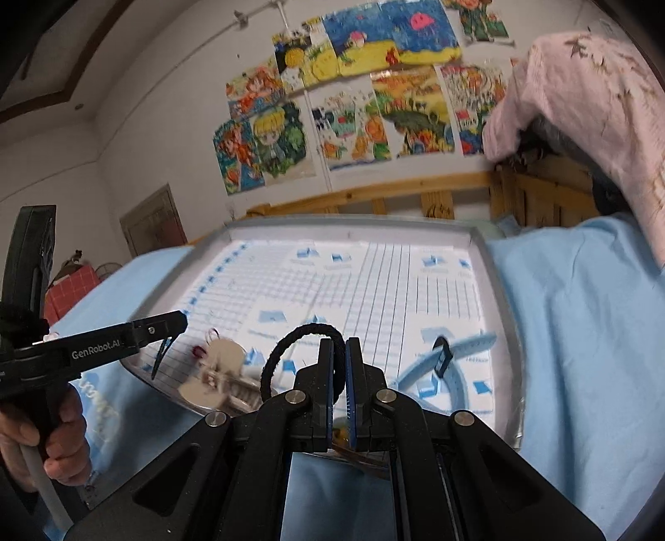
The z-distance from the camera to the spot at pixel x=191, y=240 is 1.388 m.
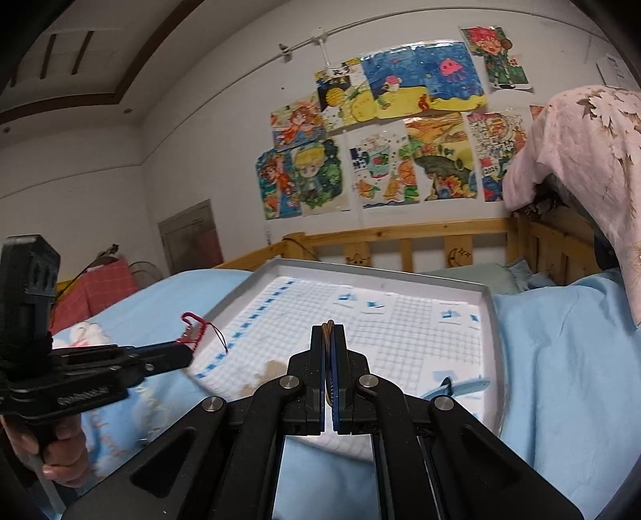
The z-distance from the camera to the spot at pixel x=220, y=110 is 1.227 m.
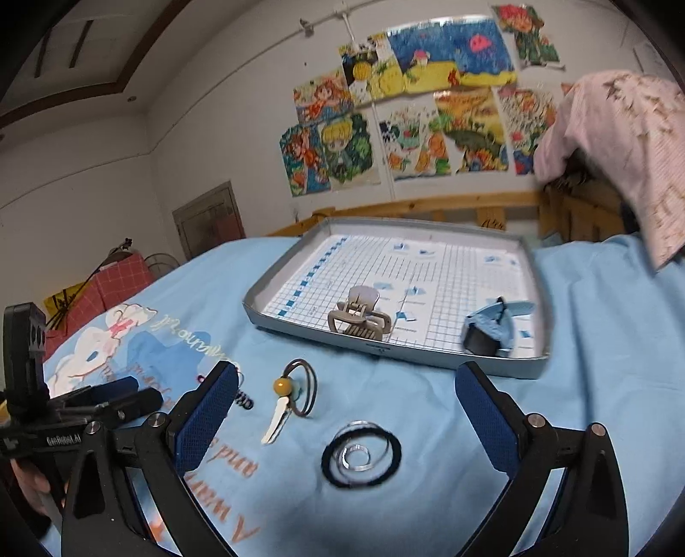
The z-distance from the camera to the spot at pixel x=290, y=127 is 1.139 m.
